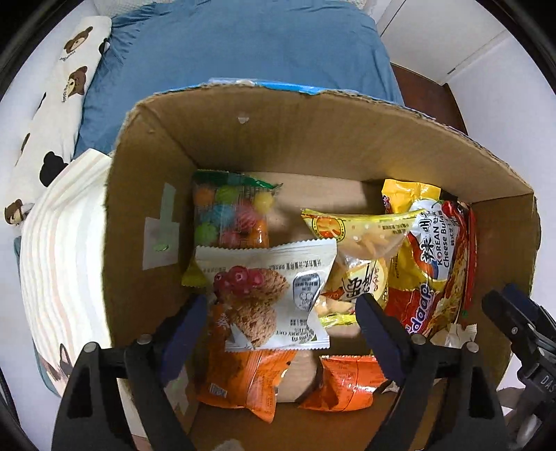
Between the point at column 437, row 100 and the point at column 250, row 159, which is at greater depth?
The point at column 437, row 100
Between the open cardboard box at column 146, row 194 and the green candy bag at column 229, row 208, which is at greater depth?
The green candy bag
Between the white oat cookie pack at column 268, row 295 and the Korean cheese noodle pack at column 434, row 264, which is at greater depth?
The Korean cheese noodle pack
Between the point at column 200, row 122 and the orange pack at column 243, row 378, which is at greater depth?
The orange pack at column 243, row 378
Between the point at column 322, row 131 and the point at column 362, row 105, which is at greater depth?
The point at column 322, row 131
